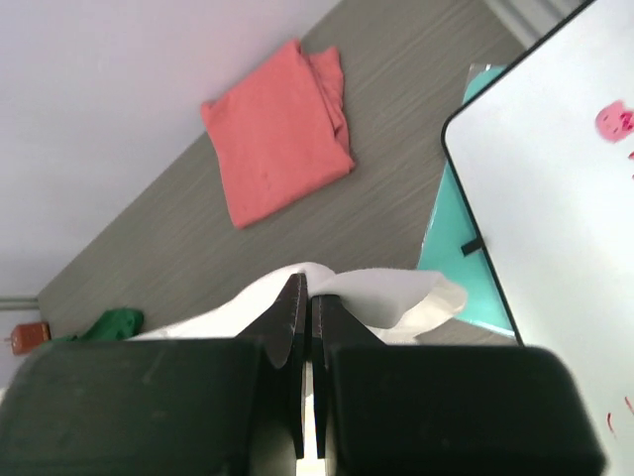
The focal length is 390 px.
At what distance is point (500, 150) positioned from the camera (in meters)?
0.38

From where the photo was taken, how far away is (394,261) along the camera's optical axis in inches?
19.71

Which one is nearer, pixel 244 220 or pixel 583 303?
pixel 583 303

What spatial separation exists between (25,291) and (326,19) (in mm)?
898

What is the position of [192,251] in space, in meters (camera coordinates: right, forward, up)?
(-0.223, 0.688, -0.024)

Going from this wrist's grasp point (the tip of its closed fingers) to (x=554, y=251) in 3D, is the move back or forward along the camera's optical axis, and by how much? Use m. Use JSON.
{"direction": "forward", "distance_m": 0.204}

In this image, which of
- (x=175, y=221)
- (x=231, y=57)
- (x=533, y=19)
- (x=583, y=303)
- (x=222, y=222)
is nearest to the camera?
(x=583, y=303)

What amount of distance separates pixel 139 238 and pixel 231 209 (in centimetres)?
26.3

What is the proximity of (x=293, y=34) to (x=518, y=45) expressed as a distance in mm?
327

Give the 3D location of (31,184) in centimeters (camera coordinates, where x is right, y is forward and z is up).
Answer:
(-48.2, 64.3, 8.8)

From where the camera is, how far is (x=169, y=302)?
0.70m

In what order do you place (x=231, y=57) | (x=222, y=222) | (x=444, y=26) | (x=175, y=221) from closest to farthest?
(x=444, y=26) → (x=231, y=57) → (x=222, y=222) → (x=175, y=221)

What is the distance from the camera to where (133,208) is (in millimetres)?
789

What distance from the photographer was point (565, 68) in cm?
31.9

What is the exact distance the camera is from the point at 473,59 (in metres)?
0.48

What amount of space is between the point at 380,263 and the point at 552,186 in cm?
22.4

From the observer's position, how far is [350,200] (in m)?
0.54

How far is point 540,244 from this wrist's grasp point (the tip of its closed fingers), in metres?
0.30

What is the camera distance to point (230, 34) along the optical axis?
22.03 inches

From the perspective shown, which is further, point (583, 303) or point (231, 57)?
point (231, 57)

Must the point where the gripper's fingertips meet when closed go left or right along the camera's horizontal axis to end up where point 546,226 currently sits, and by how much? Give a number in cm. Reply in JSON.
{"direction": "right", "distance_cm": 21.3}

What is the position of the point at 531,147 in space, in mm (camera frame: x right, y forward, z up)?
(197, 355, 83)

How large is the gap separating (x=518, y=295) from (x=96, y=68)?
59.3cm

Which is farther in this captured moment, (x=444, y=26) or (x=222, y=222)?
(x=222, y=222)

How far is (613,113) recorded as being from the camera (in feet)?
0.97

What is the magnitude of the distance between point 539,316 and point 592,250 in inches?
3.37

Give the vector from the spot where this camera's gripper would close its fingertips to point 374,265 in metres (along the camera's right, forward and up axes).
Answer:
(0.077, 0.364, -0.019)
